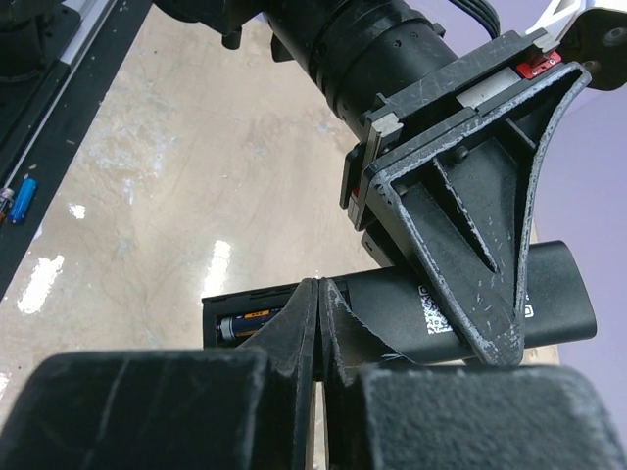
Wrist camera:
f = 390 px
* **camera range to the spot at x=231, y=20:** 19 centimeters
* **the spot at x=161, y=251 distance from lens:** 37 centimeters
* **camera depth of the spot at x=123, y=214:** 37 centimeters
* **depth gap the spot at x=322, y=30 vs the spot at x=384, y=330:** 3 centimeters
